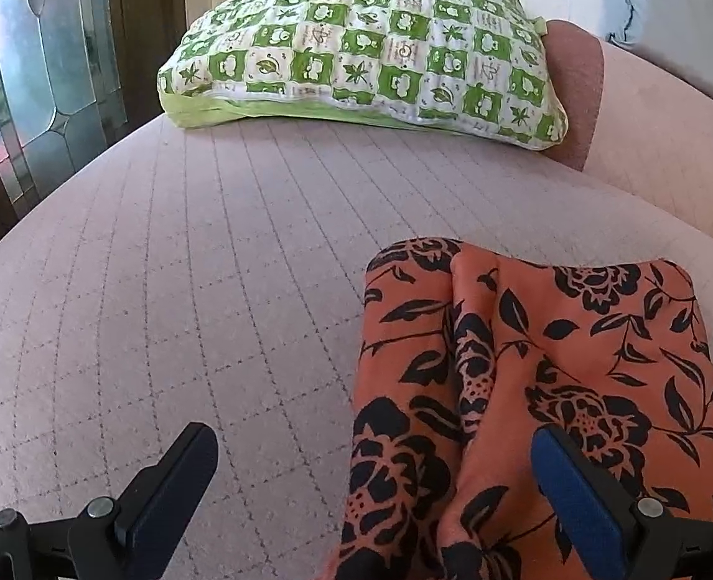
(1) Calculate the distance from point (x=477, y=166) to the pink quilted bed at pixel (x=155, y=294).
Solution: About 35.1 cm.
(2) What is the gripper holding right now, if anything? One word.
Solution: Nothing
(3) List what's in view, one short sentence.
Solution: A patterned pillow, a folded floral cloth, a quilted padded surface, a leaded glass panel and two gripper fingers.
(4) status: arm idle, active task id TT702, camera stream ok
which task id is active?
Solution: Task TT702
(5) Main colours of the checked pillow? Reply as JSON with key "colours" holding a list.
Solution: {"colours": ["green", "white"]}
